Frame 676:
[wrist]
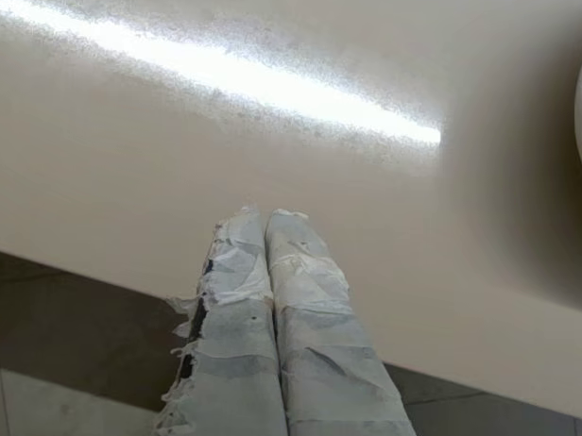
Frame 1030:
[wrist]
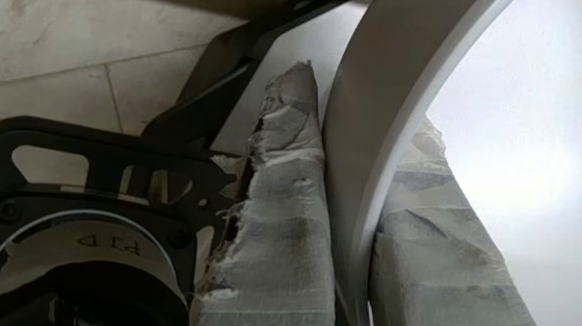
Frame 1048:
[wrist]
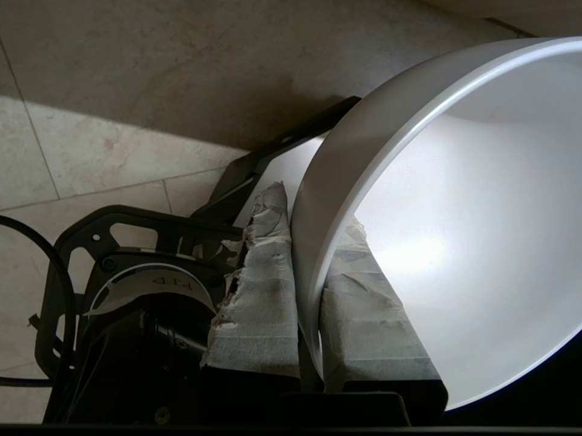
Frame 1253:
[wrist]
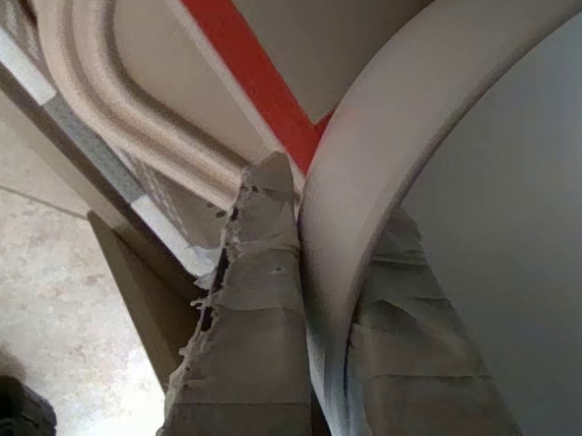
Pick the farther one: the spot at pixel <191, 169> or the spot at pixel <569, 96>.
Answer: The spot at pixel <191, 169>, it's more distant.
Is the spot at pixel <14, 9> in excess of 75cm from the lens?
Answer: no
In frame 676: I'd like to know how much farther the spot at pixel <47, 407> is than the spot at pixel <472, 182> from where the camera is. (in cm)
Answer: 82.4cm behind.
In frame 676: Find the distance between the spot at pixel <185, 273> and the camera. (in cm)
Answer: It's about 22.6cm away.
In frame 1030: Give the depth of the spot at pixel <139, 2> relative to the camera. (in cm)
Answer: The camera is 69.4cm from the spot at pixel <139, 2>.
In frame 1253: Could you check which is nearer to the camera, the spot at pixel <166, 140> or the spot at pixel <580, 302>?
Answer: The spot at pixel <580, 302> is nearer the lens.
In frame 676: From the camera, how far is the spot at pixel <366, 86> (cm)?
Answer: I'd estimate 23.8cm.
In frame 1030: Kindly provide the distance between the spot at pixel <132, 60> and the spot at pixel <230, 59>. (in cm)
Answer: It comes to 20.7cm.
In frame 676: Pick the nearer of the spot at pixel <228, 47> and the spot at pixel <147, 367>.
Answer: The spot at pixel <228, 47> is the nearer one.
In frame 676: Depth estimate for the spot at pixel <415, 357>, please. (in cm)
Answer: About 24.0cm.
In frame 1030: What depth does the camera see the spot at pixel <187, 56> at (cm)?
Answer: Its depth is about 73.0cm.
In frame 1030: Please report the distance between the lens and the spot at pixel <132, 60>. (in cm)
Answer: Roughly 72.0cm.
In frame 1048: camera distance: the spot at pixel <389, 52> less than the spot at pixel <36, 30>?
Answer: no
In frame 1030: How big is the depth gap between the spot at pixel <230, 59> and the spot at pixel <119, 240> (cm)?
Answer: About 29.4cm.
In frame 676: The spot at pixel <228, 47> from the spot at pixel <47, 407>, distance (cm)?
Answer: About 102.8cm apart.
